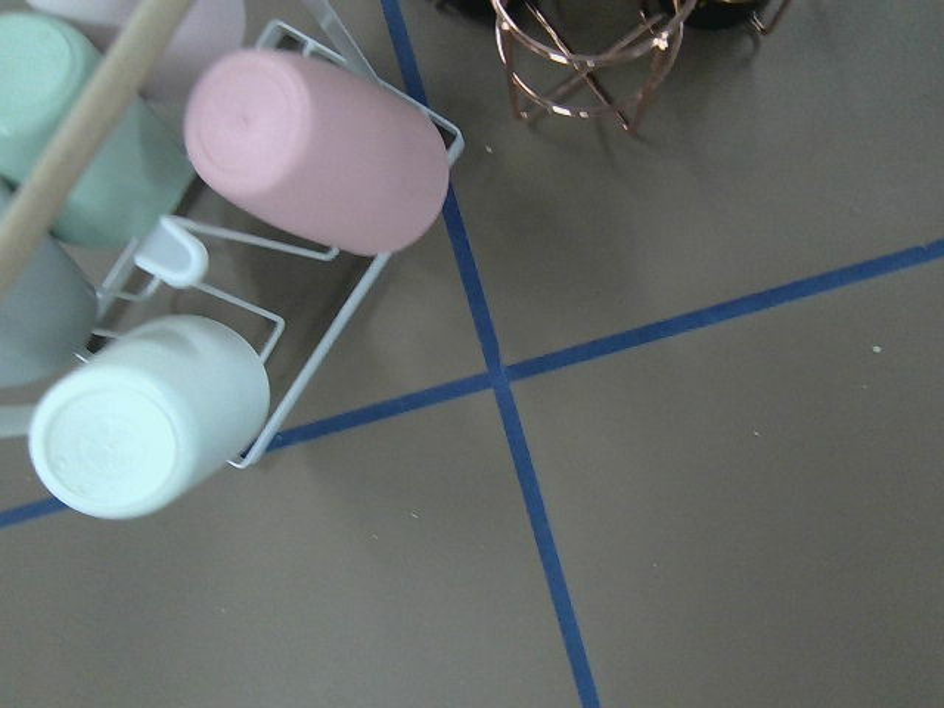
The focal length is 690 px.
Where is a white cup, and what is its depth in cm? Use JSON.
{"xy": [168, 404], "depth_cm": 23.7}
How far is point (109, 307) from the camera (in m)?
0.403
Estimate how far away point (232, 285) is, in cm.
39.7
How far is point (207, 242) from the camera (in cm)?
39.9
